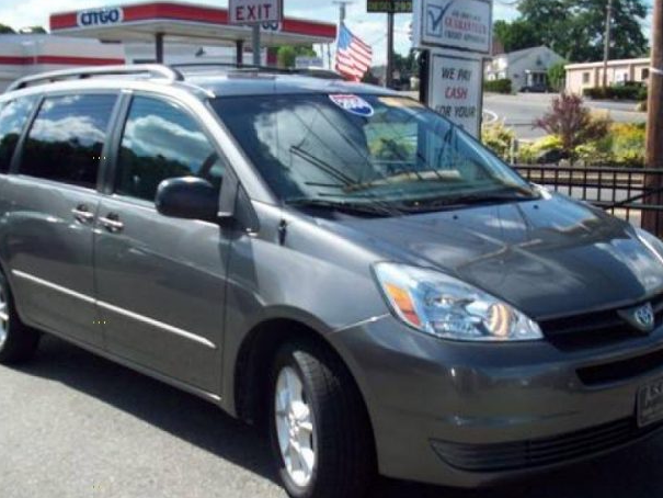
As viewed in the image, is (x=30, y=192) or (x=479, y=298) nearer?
(x=479, y=298)

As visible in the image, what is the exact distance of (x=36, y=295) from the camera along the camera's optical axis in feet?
18.3

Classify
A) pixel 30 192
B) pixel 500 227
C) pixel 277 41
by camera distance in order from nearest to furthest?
pixel 500 227 < pixel 30 192 < pixel 277 41

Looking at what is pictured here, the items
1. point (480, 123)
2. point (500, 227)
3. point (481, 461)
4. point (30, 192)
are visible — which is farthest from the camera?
point (480, 123)

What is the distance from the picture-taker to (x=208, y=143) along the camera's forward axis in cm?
449

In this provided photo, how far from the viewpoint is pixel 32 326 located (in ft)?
18.9

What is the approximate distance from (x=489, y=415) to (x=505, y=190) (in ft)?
5.55

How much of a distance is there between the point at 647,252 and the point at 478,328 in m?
1.21

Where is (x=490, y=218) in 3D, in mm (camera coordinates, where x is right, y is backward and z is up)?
(710, -4191, 134)

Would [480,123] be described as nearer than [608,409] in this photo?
No

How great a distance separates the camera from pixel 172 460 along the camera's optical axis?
453cm

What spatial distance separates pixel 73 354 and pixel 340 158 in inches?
114

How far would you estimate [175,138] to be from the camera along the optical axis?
4.71 meters

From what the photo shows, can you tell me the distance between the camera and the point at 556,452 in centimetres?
347

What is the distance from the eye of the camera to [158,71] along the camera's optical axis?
516 cm

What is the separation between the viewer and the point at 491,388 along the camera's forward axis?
11.0 ft

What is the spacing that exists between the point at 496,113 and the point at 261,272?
50.2 m

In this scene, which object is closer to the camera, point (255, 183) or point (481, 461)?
point (481, 461)

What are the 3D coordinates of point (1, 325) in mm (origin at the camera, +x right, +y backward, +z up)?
(-2179, -6116, -503)

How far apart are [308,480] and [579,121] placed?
68.2 ft

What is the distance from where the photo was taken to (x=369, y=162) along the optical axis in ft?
14.9

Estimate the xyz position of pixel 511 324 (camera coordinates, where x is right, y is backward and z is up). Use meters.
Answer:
(0.66, -3.44, -0.28)

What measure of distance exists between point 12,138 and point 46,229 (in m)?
1.04
